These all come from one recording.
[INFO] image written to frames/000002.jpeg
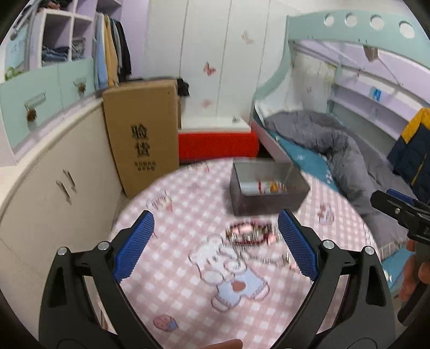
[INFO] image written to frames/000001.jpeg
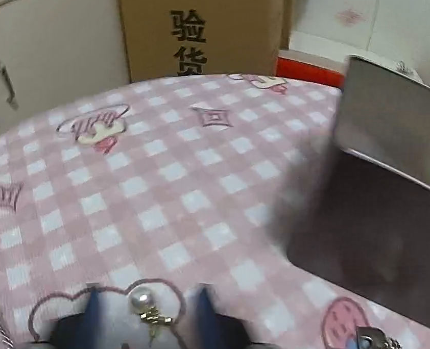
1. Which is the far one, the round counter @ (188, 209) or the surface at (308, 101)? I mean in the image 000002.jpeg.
The surface at (308, 101) is further away.
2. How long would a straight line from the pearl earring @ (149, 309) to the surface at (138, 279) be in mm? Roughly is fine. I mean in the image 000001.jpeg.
I'd say 15mm.
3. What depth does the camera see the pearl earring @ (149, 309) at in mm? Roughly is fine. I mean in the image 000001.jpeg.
It's roughly 118mm from the lens.
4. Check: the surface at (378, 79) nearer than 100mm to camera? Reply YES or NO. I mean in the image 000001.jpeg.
NO
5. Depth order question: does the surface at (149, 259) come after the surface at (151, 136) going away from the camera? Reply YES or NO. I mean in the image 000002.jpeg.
NO
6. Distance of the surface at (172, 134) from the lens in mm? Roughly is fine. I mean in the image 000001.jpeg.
Its depth is about 199mm.
